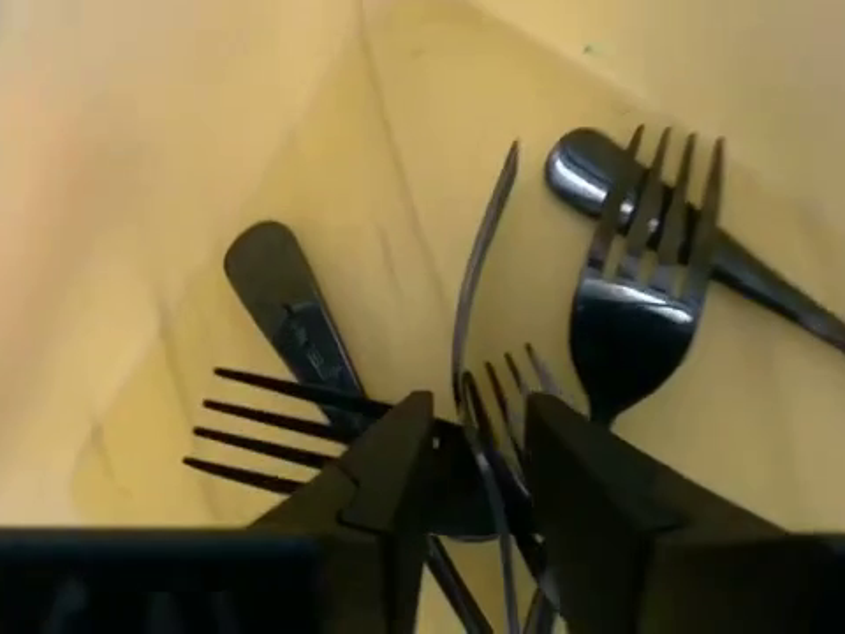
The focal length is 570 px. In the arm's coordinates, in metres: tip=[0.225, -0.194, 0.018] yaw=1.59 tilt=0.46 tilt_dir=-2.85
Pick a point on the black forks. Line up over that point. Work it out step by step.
Black forks: pixel (631, 265)
Spot straight below the gripper: (483, 411)
Error right in the image ≈ 0.031 m
Error up in the image ≈ 0.030 m
Image right, in the arm's axes = (cos(yaw), sin(yaw)) = (cos(1.59), sin(1.59)) = (-0.019, 1.000)
Image up, in the arm's axes = (-sin(yaw), cos(yaw)) = (-1.000, -0.019)
Move = error right × image right + error up × image up = 0.031 × (-0.019, 1.000) + 0.030 × (-1.000, -0.019) = (-0.031, 0.030) m
New position = tip + move = (0.225, -0.194) + (-0.031, 0.030) = (0.194, -0.164) m
Length of the move = √((-0.031)² + 0.030²) = 0.043 m
Lined up before moving (within 0.02 m)? 0.043 ≥ 0.02, so no
